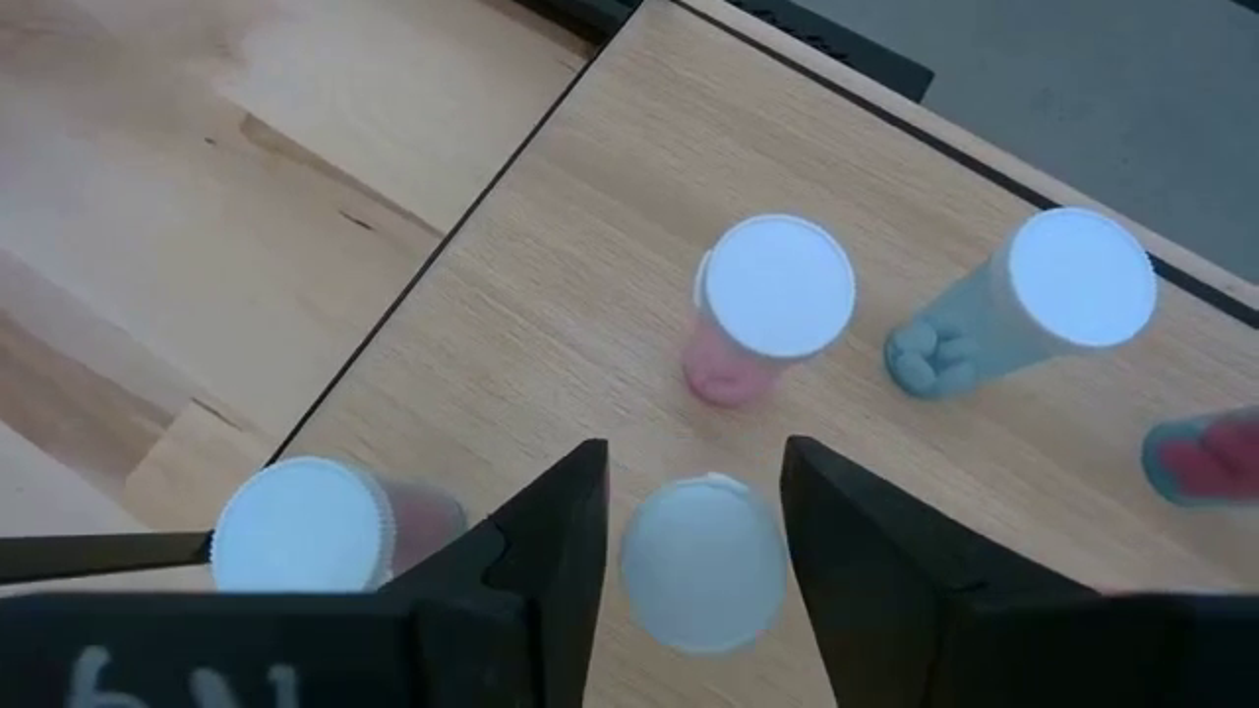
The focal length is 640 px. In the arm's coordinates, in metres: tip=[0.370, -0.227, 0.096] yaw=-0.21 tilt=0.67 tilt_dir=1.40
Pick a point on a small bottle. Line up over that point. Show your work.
Small bottle: at (776, 284)
Going straight down, the gripper lands at: (701, 467)
Error right in the image ≈ 0.013 m
Error up in the image ≈ 0.030 m
Image right, in the arm's axes = (cos(yaw), sin(yaw)) = (cos(-0.21), sin(-0.21)) = (0.978, -0.208)
Image up, in the arm's axes = (-sin(yaw), cos(yaw)) = (0.208, 0.978)
Move = error right · image right + error up · image up = 0.013 · (0.978, -0.208) + 0.030 · (0.208, 0.978) = (0.019, 0.027) m
New position = tip + move = (0.370, -0.227) + (0.019, 0.027) = (0.389, -0.200) m
Length of the move = √(0.019² + 0.027²) = 0.033 m
Lined up before the move (within 0.02 m)? 0.033 ≥ 0.02, so no
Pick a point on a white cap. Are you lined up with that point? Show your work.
White cap: at (701, 541)
Going straight down, the gripper lands at: (701, 467)
Error right in the image ≈ -0.001 m
Error up in the image ≈ -0.013 m
Image right, in the arm's axes = (cos(yaw), sin(yaw)) = (cos(-0.21), sin(-0.21)) = (0.978, -0.208)
Image up, in the arm's axes = (-sin(yaw), cos(yaw)) = (0.208, 0.978)
Move = error right · image right + error up · image up = -0.001 · (0.978, -0.208) + (-0.013) · (0.208, 0.978) = (-0.004, -0.013) m
New position = tip + move = (0.370, -0.227) + (-0.004, -0.013) = (0.366, -0.240) m
Length of the move = √((-0.004)² + (-0.013)²) = 0.014 m
Lined up (within 0.02 m)? 0.014 < 0.02, so yes
